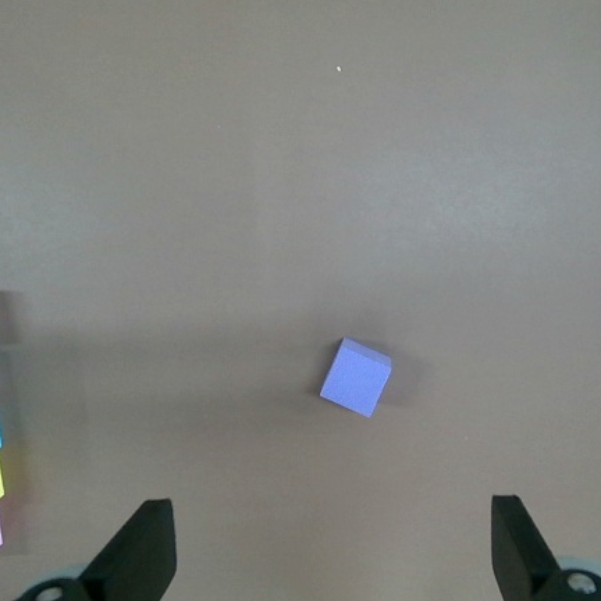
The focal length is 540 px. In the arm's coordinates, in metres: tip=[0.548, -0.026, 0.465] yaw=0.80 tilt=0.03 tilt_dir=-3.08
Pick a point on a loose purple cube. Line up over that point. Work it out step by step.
Loose purple cube: at (356, 377)
Where the gripper would land: (365, 324)
Error right in the picture ≈ -0.009 m
Error up in the picture ≈ -0.051 m
Picture right, in the arm's axes = (cos(yaw), sin(yaw)) = (cos(0.80), sin(0.80)) = (0.697, 0.717)
Picture up, in the arm's axes = (-sin(yaw), cos(yaw)) = (-0.717, 0.697)
Move = error right × picture right + error up × picture up = -0.009 × (0.697, 0.717) + (-0.051) × (-0.717, 0.697) = (0.030, -0.042) m
New position = tip + move = (0.548, -0.026) + (0.030, -0.042) = (0.578, -0.068) m
Length of the move = √(0.030² + (-0.042)²) = 0.052 m
Lined up before the move (within 0.02 m)? 0.052 ≥ 0.02, so no
